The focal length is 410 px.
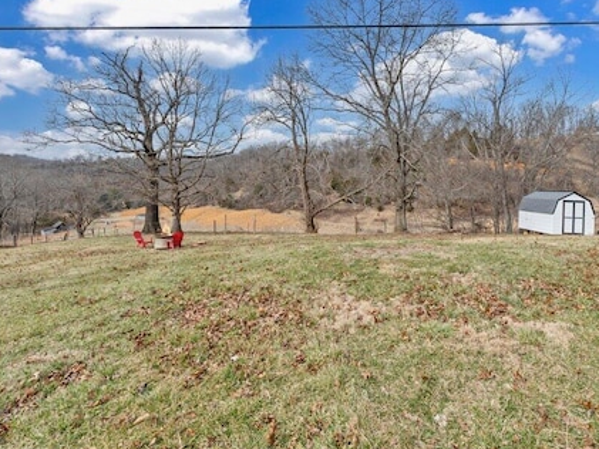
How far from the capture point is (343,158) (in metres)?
31.2

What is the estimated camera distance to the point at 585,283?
5822 mm

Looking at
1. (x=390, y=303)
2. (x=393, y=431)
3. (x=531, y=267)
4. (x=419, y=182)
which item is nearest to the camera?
(x=393, y=431)

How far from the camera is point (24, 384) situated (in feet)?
14.2

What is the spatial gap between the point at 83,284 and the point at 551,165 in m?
32.2

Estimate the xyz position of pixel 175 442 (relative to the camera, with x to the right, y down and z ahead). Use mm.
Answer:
(-900, 1607, 3196)

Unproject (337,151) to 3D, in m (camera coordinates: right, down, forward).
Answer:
(3.08, -5.76, 31.29)

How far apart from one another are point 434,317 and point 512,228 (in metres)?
26.2

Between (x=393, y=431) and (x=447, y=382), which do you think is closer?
(x=393, y=431)

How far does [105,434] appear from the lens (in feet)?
11.1

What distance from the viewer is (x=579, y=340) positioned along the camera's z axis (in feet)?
13.9

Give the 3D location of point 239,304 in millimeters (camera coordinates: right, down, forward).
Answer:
(-836, 1145, 6036)

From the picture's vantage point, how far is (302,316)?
17.8ft

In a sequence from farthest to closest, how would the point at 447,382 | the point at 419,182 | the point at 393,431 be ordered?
the point at 419,182 > the point at 447,382 > the point at 393,431

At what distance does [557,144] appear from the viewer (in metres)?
28.7

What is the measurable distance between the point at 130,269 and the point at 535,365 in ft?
27.0

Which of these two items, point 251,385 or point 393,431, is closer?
point 393,431

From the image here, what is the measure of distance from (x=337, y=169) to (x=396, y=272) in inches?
875

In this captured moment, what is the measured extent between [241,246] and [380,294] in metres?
6.87

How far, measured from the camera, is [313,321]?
5.23 metres

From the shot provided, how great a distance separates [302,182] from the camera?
20.7 m

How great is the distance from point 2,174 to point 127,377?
151ft

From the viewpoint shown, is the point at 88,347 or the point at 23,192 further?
the point at 23,192
